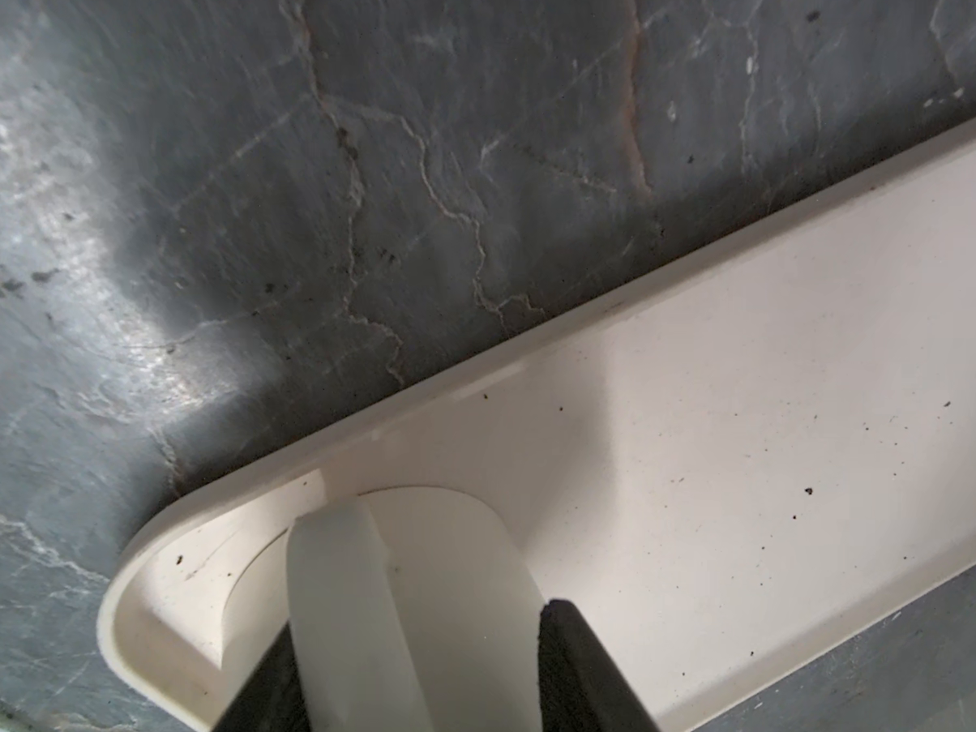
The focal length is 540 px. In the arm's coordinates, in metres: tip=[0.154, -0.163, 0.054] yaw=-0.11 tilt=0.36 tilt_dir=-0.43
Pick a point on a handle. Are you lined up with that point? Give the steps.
Handle: at (345, 646)
Spot straight below the gripper: (367, 465)
Error right in the image ≈ -0.014 m
Error up in the image ≈ 0.018 m, ignoring height (the point only appears below the landing spot because of the viewpoint)
Image right, in the arm's axes = (cos(yaw), sin(yaw)) = (cos(-0.11), sin(-0.11)) = (0.994, -0.110)
Image up, in the arm's axes = (-sin(yaw), cos(yaw)) = (0.110, 0.994)
Move = error right × image right + error up × image up = -0.014 × (0.994, -0.110) + 0.018 × (0.110, 0.994) = (-0.012, 0.019) m
Goal = tip + move = (0.154, -0.163) + (-0.012, 0.019) = (0.142, -0.144) m
Length of the move = √((-0.012)² + 0.019²) = 0.022 m
Lined up (within 0.02 m)? 0.022 ≥ 0.02, so no
